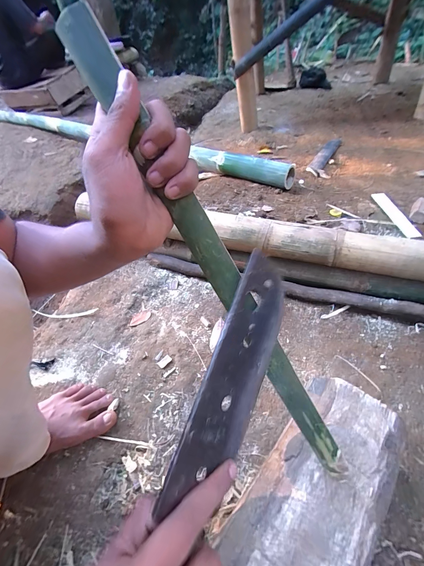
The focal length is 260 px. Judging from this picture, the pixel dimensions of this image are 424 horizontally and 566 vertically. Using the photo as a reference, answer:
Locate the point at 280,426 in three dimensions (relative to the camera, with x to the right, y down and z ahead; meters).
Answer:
(0.117, 0.244, 0.444)

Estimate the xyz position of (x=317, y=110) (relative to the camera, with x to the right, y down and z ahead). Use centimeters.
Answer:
(50.0, -81.8, 122.0)

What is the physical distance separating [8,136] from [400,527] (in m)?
2.410

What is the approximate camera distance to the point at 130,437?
1.486 feet

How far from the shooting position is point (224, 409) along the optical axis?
0.690 ft

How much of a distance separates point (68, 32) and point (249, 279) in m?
0.228

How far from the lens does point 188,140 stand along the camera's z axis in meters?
0.205

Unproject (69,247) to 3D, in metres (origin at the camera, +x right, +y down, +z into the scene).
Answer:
(-0.136, -0.033, 0.246)

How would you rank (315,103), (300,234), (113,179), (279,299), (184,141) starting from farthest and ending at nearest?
1. (315,103)
2. (300,234)
3. (279,299)
4. (184,141)
5. (113,179)

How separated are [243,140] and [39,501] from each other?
129.9 centimetres

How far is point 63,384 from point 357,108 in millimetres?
1559

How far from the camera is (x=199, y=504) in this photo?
0.616 ft

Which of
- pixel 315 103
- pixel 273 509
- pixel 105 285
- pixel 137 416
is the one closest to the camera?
pixel 273 509

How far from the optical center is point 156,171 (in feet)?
0.651

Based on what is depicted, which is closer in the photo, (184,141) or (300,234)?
(184,141)

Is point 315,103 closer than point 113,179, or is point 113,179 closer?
point 113,179

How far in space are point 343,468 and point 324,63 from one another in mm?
2627

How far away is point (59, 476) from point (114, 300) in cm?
36.7

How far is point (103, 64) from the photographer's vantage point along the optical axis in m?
0.190

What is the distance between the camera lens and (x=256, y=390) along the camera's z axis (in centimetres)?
23.5

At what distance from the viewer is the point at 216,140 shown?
1252 mm

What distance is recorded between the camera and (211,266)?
0.232m

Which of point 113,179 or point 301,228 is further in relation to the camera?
point 301,228
